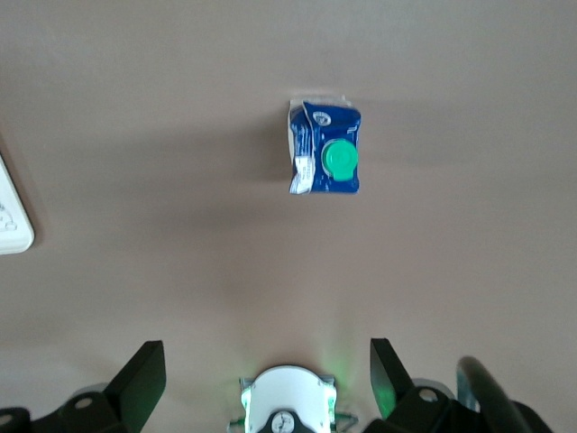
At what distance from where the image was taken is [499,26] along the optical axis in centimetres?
44.1

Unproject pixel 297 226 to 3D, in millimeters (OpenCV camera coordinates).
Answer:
(10, 14, 556)

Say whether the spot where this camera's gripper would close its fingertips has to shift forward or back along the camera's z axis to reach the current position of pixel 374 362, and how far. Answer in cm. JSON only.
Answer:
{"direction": "back", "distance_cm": 2.1}

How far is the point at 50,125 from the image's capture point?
0.502 m

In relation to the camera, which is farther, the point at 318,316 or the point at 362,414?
the point at 362,414

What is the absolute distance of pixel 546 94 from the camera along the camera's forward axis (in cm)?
47.0

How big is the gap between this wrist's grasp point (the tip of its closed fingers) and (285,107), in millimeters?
386

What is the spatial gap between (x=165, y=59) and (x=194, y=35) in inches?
1.98

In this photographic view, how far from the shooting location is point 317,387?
65.9 cm

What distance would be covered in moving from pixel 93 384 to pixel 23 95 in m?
0.556

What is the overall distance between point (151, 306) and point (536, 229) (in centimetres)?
65.9

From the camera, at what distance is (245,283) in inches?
23.60

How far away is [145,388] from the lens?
12.9cm

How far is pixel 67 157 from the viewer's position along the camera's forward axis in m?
0.519

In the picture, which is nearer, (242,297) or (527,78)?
(527,78)

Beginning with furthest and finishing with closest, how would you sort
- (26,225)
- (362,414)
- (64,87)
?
(362,414) > (26,225) > (64,87)

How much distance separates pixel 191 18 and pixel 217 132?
14.6 cm

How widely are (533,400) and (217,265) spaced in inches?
26.82

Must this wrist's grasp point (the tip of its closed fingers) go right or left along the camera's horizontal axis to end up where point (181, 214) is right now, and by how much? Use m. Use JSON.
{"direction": "left", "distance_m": 0.162}

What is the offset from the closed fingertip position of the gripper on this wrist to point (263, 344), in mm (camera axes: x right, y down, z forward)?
(-39, 176, 487)

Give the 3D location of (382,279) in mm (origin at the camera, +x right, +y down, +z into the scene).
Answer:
(156, 104, 590)

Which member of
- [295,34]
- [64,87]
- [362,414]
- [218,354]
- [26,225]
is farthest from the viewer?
[362,414]

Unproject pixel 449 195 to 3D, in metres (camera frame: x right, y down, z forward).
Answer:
(0.242, -0.035, 0.530)

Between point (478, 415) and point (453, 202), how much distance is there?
48.5 cm

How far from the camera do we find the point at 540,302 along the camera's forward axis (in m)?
0.601

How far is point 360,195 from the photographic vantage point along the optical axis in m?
0.534
